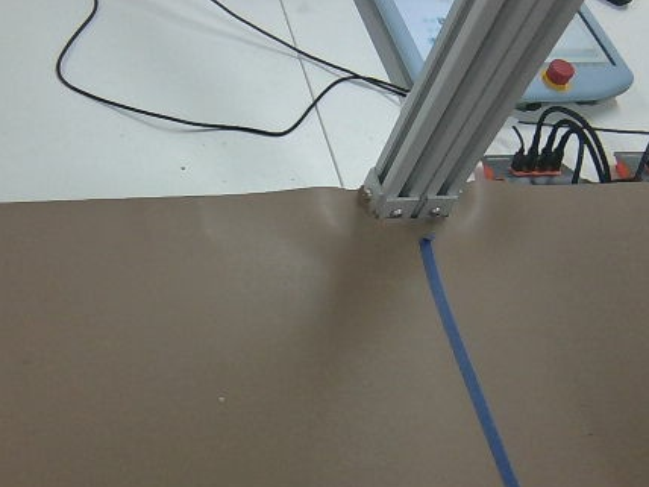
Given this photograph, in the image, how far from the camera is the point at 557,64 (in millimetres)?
807

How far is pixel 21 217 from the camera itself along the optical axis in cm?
45.6

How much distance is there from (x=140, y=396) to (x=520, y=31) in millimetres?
304

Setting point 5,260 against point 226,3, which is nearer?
point 5,260

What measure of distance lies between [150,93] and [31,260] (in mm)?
301

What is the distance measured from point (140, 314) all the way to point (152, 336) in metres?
0.02

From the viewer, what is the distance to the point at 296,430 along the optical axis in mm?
421

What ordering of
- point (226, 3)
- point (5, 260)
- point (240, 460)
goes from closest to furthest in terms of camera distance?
1. point (240, 460)
2. point (5, 260)
3. point (226, 3)

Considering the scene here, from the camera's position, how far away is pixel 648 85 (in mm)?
928

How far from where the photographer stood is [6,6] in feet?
2.33

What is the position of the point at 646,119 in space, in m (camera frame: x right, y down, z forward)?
(0.397, -0.152, 0.885)

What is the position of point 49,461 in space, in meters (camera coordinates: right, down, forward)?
(-0.150, 0.119, 0.374)

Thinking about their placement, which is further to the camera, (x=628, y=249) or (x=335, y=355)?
(x=628, y=249)

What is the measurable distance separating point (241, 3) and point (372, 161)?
0.25 meters

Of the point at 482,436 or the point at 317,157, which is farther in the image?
the point at 317,157

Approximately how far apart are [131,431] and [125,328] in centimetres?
6.7

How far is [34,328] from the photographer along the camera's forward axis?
1.363ft

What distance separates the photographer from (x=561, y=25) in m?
0.41

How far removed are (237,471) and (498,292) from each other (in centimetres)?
24.0

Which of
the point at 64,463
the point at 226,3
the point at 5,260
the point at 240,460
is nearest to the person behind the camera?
the point at 64,463

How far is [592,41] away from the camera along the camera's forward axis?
89.4 cm

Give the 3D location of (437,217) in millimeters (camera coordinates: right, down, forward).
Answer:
(87, -20, 548)

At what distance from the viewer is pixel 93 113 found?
66.3 centimetres
